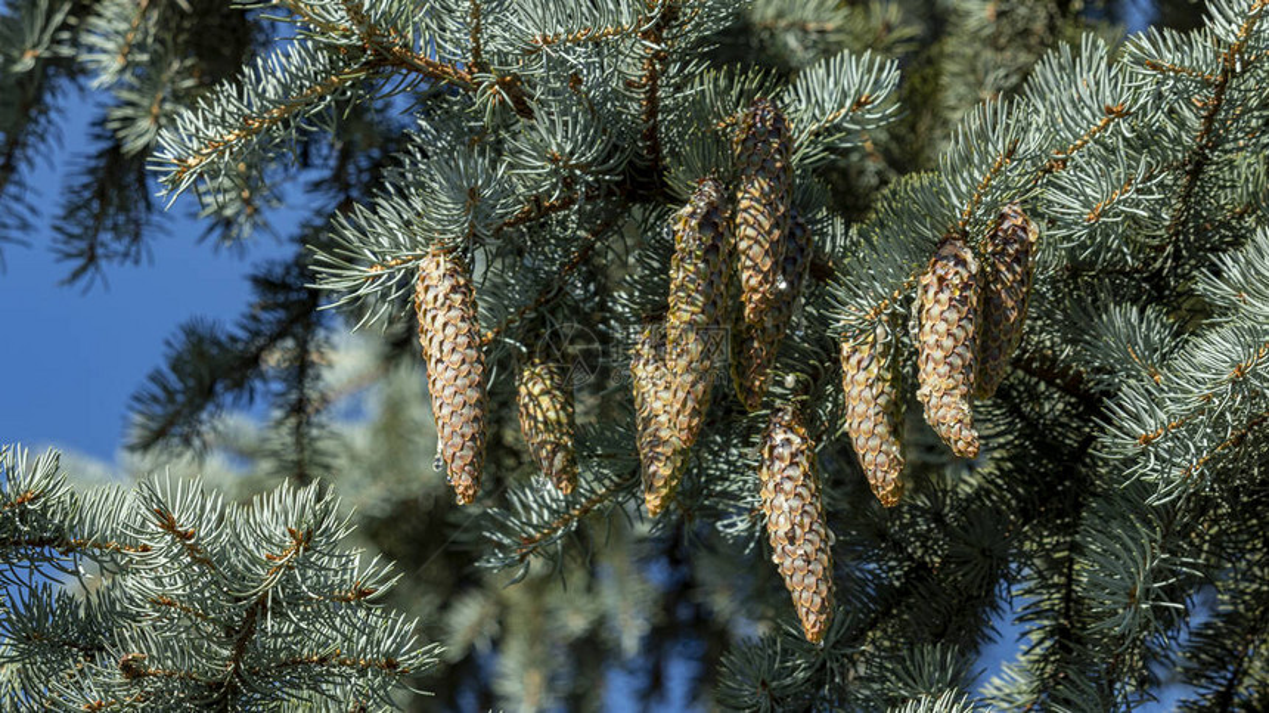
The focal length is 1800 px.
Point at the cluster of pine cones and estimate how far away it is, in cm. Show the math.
Pixel: (757, 334)
Endpoints: (430, 387), (1018, 329)
Apparent size = sqrt((1018 - 430)**2 + (387 - 329)**2) = 591 px
True size ~ 19.6 cm
Distance = focal length * true size / apparent size = 1800 * 19.6 / 591 = 59.7 cm
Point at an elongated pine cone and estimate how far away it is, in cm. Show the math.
Pixel: (453, 368)
Endpoints: (438, 250), (468, 501)
Apparent size = sqrt((468 - 438)**2 + (501 - 250)**2) = 253 px
True size ~ 8.3 cm
Distance = focal length * true size / apparent size = 1800 * 8.3 / 253 = 59.1 cm
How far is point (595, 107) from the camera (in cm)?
62.4
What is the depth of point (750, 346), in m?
0.606
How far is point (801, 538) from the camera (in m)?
0.597
